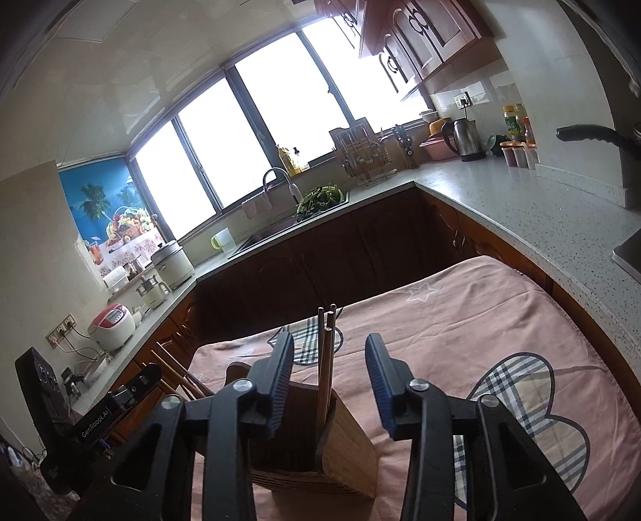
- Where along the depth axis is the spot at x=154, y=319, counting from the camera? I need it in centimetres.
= 110.3
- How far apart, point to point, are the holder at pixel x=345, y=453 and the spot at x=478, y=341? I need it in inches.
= 9.6
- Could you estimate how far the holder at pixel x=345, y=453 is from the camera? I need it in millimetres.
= 161
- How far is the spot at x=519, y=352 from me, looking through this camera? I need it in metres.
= 0.232
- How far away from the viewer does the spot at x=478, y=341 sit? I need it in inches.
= 11.5
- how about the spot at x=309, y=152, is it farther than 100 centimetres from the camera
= yes
